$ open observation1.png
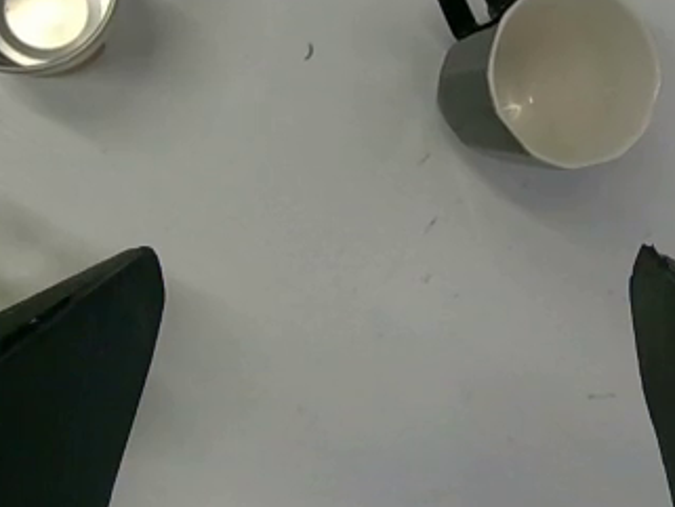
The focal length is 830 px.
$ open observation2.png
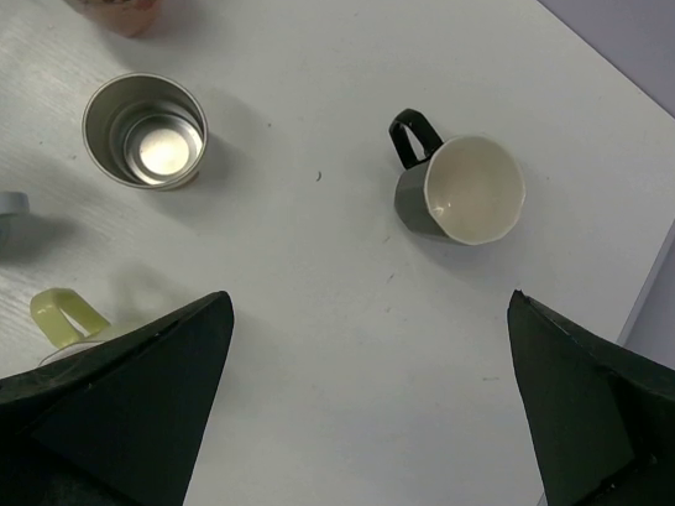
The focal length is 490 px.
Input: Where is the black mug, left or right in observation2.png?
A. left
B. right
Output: B
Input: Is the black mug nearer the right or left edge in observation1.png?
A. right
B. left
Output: A
